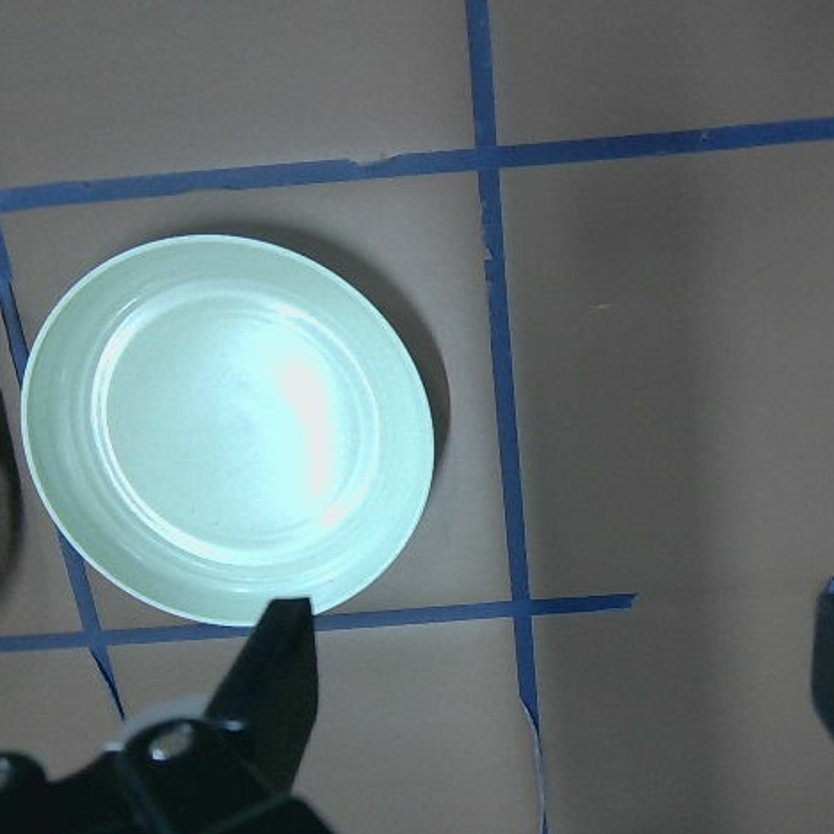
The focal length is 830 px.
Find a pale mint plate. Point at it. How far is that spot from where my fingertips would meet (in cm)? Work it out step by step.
Where the fingertips would meet: pixel (562, 615), depth ≈ 15.9 cm
Pale mint plate: pixel (230, 433), depth ≈ 41.7 cm
Ahead = object depth − fingertip depth = 41.7 − 15.9 = 25.8 cm
Right of the fingertips ≈ -14.8 cm
Down from the fingertips ≈ -2.9 cm
Straight-line distance = √(ahead² + right² + down²) = √(25.8² + (-14.8)² + (-2.9)²) = 29.9 cm
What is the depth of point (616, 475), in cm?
43.1
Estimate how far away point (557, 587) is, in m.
0.451
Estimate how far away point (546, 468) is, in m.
0.430
